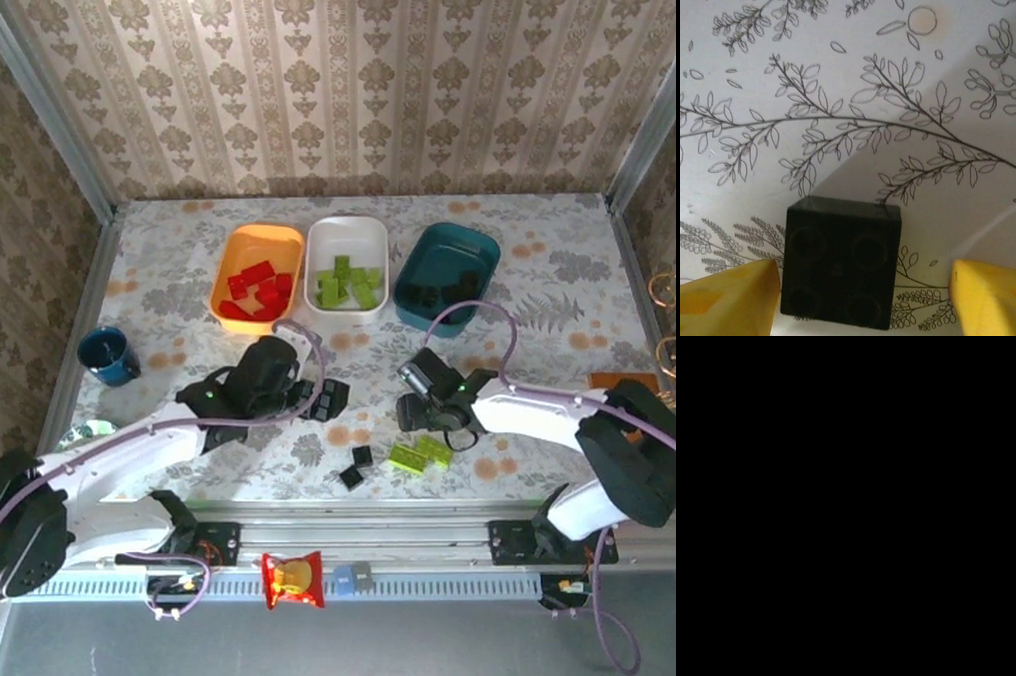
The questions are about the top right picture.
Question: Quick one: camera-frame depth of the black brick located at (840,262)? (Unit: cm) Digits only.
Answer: 8

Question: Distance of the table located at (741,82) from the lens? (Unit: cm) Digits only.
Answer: 10

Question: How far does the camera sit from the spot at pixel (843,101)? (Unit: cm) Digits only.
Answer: 9

